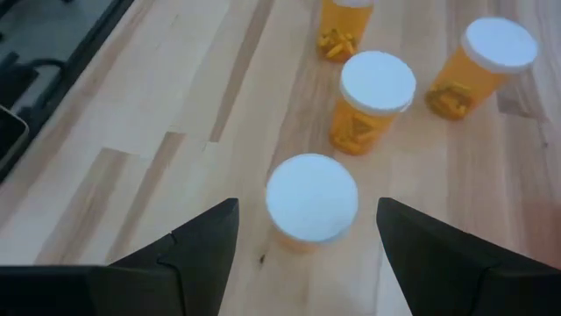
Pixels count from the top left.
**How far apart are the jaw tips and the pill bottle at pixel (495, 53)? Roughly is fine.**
170 millimeters

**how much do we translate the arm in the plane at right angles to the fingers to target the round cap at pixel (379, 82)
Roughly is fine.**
Right by 47 millimeters and up by 39 millimeters

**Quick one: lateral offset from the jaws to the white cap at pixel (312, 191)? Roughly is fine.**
Right by 4 millimeters

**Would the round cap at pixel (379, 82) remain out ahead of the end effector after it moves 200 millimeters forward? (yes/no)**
No

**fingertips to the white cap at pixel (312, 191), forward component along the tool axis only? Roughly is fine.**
28 millimeters

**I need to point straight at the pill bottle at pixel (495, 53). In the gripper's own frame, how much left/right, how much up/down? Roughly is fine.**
Right by 127 millimeters and up by 56 millimeters

